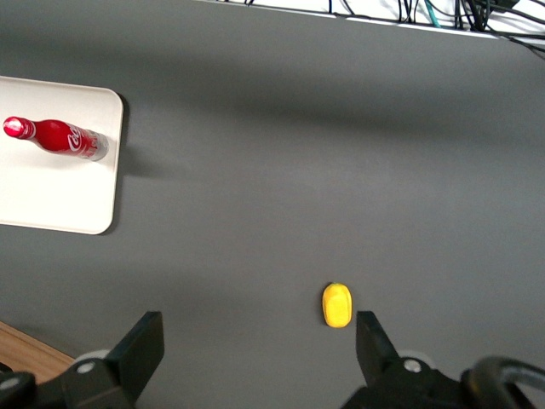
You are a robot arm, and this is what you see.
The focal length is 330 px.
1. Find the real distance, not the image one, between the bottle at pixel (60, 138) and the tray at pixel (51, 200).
It comes to 18.0 cm.
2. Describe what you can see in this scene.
A plain grey surface fills most of the view, with a pale tray holding a red bottle on the left and a small yellow object lying nearer the gripper. Two black gripper fingers reach in from the bottom edge. There are dark cables along the top right and a bit of wood at the lower left.
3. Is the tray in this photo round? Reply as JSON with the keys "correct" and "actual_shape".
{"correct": false, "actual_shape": "rectangular with rounded corners"}
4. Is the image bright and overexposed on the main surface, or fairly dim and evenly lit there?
Fairly dim and mostly even.
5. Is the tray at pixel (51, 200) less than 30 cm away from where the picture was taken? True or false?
False
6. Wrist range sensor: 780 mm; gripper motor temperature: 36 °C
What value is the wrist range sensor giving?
780 mm
